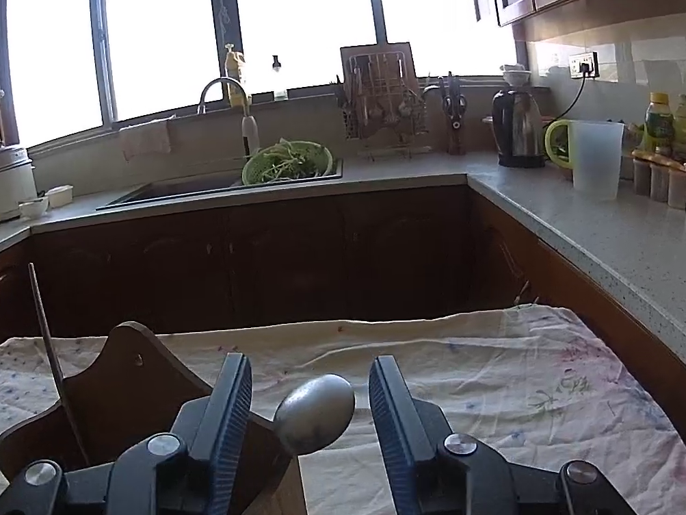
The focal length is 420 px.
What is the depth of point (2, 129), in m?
1.818
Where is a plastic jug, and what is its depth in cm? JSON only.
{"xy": [595, 143], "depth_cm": 69.4}
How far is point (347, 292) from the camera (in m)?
1.226
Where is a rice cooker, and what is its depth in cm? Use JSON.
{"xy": [6, 174], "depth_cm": 140.1}
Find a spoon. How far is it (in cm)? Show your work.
Location: (314, 415)
Endpoints: (277, 436), (354, 391)
Size in the image = sqrt((354 - 277)^2 + (436 - 391)^2) = 89 px
Real size: about 3.3 cm
Depth = focal length * real size / size in the image = 420 * 3.3 / 89 = 15.6 cm
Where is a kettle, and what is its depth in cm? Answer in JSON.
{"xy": [515, 115], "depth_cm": 105.9}
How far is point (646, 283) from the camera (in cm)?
37.7
